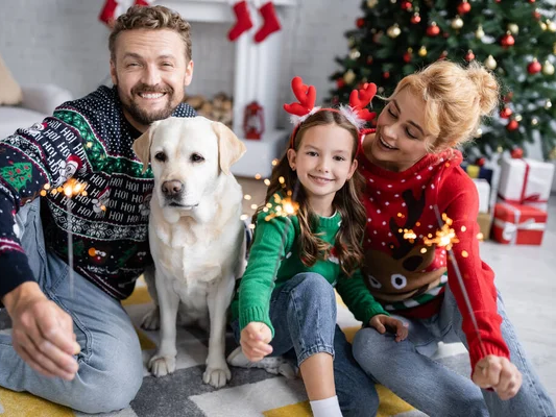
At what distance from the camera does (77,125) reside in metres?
1.41

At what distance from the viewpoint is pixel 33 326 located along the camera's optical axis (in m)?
0.86

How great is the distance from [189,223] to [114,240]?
0.82ft

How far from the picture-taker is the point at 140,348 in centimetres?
158

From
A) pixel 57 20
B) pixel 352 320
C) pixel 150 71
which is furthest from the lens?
pixel 57 20

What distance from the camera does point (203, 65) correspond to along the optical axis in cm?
439

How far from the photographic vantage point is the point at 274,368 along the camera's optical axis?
1645 mm

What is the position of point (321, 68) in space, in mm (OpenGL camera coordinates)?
(336, 1079, -4304)

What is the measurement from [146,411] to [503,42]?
8.16 ft

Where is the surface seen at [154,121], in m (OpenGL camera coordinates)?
(-0.33, 0.23, -1.50)

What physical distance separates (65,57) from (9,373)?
3.78 m

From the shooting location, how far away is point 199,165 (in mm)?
1404

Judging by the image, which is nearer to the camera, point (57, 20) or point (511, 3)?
point (511, 3)

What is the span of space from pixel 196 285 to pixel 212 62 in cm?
317

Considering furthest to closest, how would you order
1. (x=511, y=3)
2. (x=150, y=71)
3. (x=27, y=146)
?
(x=511, y=3), (x=150, y=71), (x=27, y=146)

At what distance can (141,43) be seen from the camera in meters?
1.51

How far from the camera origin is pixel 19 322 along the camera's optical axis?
2.87 feet

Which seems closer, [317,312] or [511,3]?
[317,312]

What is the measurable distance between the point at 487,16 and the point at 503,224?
1084 millimetres

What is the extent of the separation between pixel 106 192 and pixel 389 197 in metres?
0.79

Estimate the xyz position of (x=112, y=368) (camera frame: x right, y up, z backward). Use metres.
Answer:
(-0.42, -0.41, -1.41)

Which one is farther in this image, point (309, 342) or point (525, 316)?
point (525, 316)

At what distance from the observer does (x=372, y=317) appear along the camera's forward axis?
158 centimetres
